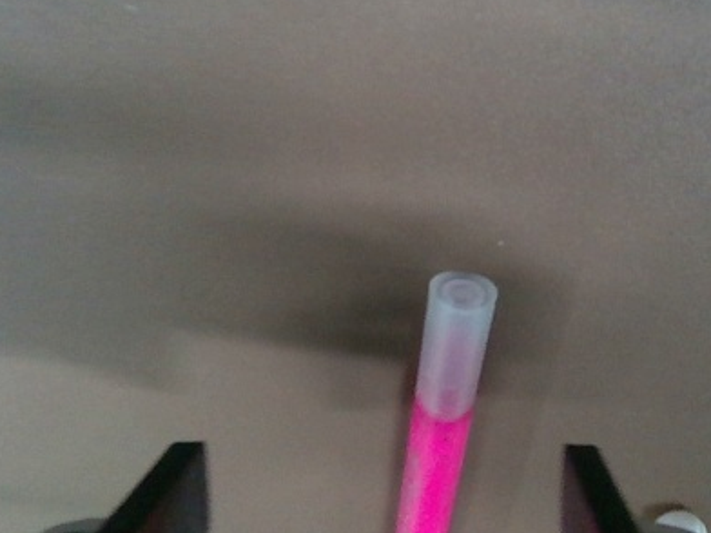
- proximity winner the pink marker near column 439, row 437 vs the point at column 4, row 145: point at column 4, row 145
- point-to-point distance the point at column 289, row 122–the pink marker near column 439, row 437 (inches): 3.4
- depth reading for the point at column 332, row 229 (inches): 6.0
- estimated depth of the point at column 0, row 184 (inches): 6.1
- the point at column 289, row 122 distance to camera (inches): 5.5
